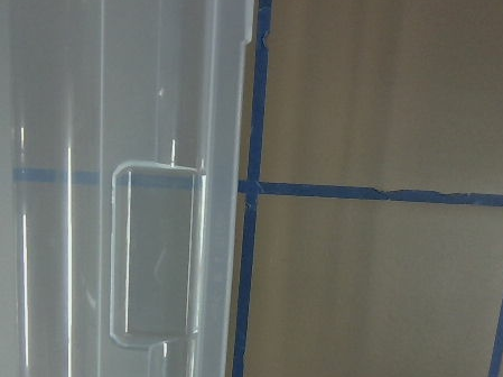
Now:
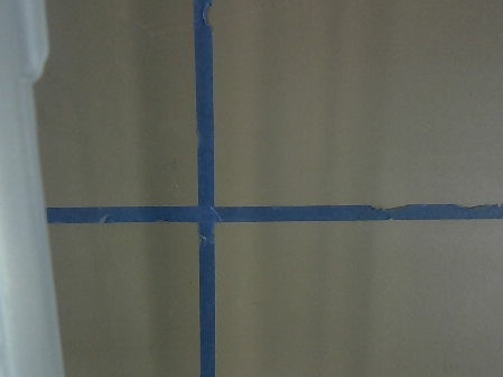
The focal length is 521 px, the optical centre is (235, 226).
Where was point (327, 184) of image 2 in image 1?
[343, 170]
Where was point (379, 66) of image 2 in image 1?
[385, 85]
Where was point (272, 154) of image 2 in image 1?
[305, 144]
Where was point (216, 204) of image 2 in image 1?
[261, 180]
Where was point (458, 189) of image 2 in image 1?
[439, 179]
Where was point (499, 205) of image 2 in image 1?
[468, 194]
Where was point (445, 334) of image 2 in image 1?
[426, 295]
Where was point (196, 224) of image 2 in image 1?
[244, 194]
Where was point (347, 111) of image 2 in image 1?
[361, 116]
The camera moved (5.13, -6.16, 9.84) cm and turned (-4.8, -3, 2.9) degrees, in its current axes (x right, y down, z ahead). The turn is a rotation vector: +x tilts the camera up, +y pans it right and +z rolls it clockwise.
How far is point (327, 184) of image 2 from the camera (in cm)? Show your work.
In image 1: (343, 170)
Lens distortion: small
With the camera's turn undone = (343, 170) rotated by (4.8, 3, -2.9) degrees = (369, 118)
Shift in y = 118 - 184 = -66 px
Pixels from centre = 118 - 226 = -108 px
Depth = (focal length * move down - pixels from centre * move ahead) / shift = (521 * (-6.16) - (-108) * 9.84) / (-66) = (-3209.36 - (-1062.72)) / (-66) = -2146.64 / (-66) = 32.5 cm
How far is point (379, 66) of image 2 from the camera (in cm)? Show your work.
In image 1: (385, 85)
Lens distortion: small
With the camera's turn undone = (385, 85) rotated by (4.8, 3, -2.9) degrees = (411, 26)
Shift in y = 26 - 66 = -40 px
Pixels from centre = 26 - 226 = -200 px
Depth = (focal length * move down - pixels from centre * move ahead) / shift = (521 * (-6.16) - (-200) * 9.84) / (-40) = (-3209.36 - (-1968)) / (-40) = -1241.36 / (-40) = 31.0 cm
